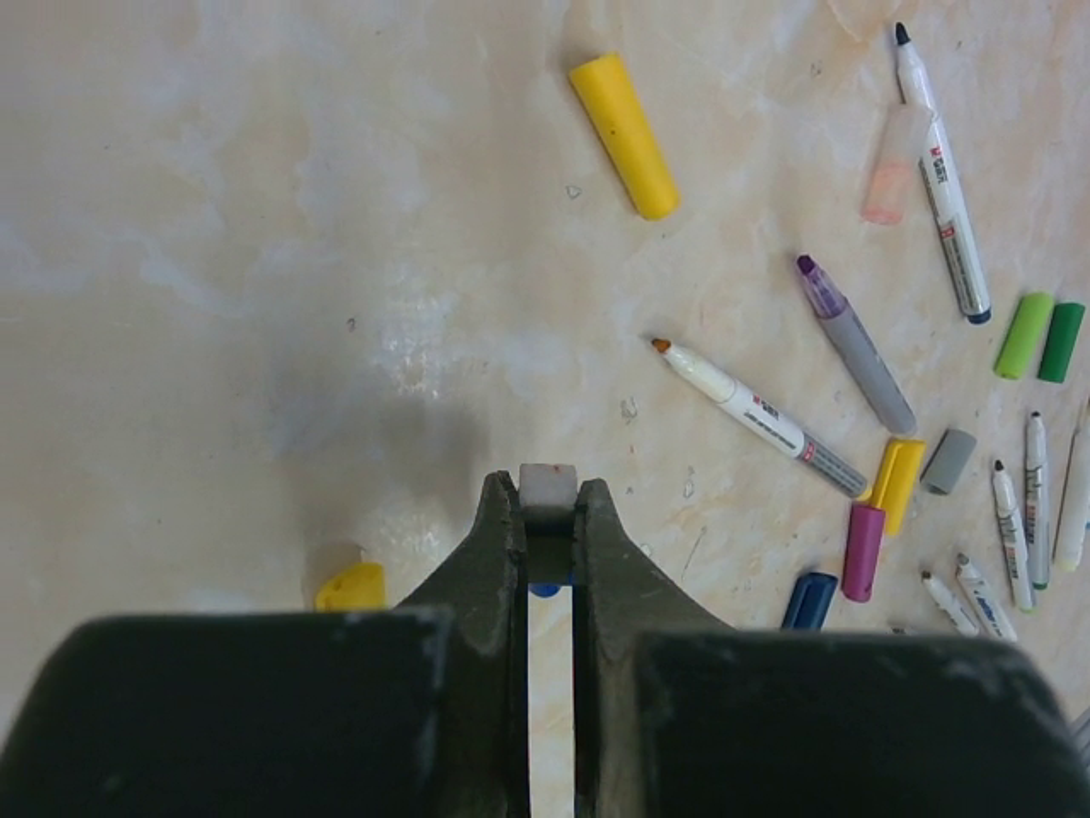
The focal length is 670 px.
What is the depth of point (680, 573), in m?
0.218
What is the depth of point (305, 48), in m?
0.124
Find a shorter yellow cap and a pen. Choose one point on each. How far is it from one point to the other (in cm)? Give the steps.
Shorter yellow cap: at (358, 588), depth ≈ 14.3 cm
Pen: at (728, 392), depth ≈ 20.1 cm
Difference across the image ≈ 10.4 cm
Depth difference = 20.1 − 14.3 = 5.8 cm
Straight-line distance = √(difference across the image² + depth difference²) = √(10.4² + 5.8²) = 11.9 cm
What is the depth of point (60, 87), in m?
0.105
